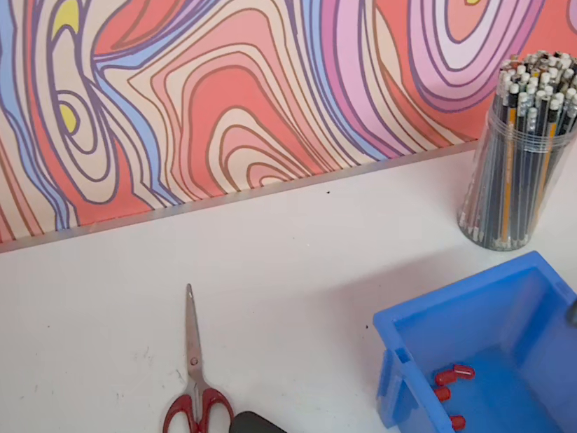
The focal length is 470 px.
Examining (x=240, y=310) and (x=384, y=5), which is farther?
(x=384, y=5)

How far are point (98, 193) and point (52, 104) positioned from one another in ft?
0.399

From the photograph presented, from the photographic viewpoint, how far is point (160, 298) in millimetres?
518

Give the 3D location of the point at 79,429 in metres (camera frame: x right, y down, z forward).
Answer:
(-0.191, 0.182, 0.426)

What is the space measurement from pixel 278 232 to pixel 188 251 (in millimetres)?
110

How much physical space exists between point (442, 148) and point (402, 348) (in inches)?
16.00

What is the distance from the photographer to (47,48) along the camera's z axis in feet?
1.559

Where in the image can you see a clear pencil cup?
(524, 178)

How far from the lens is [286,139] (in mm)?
614

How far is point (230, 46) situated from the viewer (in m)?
0.522

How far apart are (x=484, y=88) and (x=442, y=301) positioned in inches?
15.04

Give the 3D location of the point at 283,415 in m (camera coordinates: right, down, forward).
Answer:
(-0.005, 0.169, 0.424)

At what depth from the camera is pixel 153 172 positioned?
1.955 ft

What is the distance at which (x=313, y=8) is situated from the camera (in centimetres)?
51.7

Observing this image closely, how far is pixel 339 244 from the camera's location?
555mm

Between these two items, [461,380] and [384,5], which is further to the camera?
[384,5]

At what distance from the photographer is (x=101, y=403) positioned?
44.1 centimetres

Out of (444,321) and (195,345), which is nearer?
(444,321)
